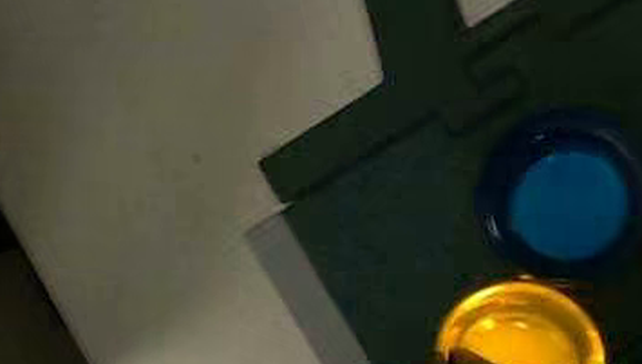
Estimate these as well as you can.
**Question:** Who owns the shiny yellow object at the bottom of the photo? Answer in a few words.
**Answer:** Can't tell from the photo.

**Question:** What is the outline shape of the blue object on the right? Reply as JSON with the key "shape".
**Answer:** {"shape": "round"}

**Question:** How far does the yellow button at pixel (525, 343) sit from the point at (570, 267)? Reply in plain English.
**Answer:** My estimate is 1.7 cm.

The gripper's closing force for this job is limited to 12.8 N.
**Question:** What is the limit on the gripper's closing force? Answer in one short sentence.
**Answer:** The closing force is limited to 12.8 N.

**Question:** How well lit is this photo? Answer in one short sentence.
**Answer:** The photo is dim, with much of the scene in shadow.

